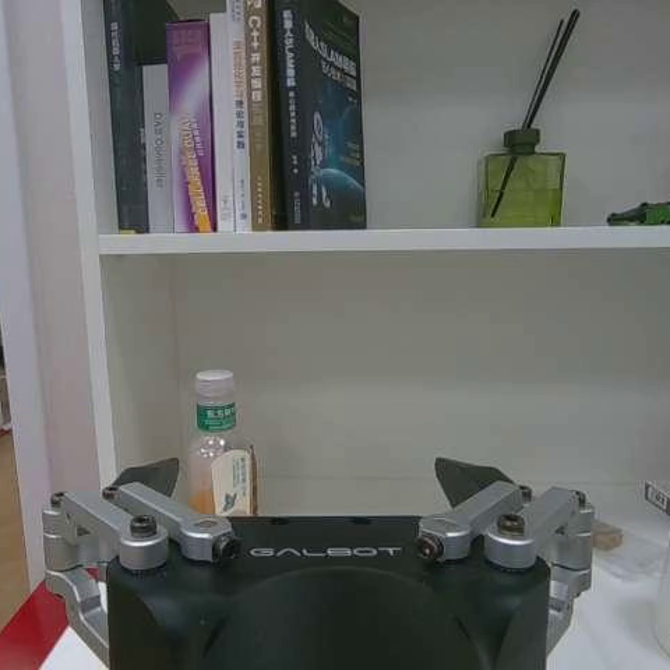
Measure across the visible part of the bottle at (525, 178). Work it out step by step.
Actual size ~ 9.2 cm
Opposite edges: (483, 176), (562, 181)
Size in the image = sqrt((562 - 483)**2 + (181 - 176)**2) = 79 px
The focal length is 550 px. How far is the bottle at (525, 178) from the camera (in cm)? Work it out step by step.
Depth = focal length * actual size / size in the image = 550 * 9.2 / 79 = 64.1 cm
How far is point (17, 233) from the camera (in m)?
0.762
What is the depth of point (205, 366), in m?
0.671
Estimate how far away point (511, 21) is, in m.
0.650
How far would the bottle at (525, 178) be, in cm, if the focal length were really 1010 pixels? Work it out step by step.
Depth = focal length * actual size / size in the image = 1010 * 9.2 / 79 = 117.6 cm
